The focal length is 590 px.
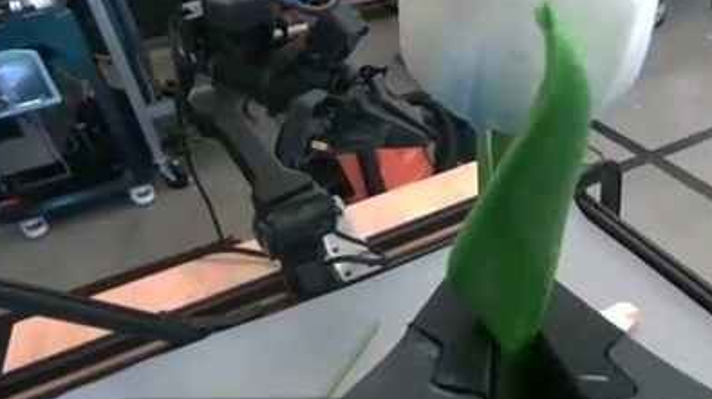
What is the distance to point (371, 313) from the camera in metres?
0.672

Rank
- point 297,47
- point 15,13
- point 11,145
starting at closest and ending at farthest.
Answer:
point 297,47
point 15,13
point 11,145

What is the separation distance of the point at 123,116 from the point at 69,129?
0.218 m

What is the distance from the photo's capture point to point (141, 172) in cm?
279.8

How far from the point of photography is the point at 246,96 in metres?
0.562

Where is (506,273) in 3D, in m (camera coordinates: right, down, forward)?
(0.020, 0.010, 0.076)

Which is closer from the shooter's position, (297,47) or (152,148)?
(297,47)

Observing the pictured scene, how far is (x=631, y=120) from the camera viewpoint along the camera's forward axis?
2563 mm

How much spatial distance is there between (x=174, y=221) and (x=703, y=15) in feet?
11.013

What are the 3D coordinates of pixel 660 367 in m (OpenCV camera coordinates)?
(0.034, 0.019, 0.062)

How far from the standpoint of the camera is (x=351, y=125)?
0.523 meters

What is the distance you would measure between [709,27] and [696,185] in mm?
1780

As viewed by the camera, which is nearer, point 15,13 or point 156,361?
point 156,361

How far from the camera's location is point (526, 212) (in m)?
0.074

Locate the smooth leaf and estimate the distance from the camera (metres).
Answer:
[519, 192], 0.073 metres

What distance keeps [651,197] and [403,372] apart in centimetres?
229.0

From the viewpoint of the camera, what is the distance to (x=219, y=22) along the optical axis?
49.6cm

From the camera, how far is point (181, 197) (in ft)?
8.833
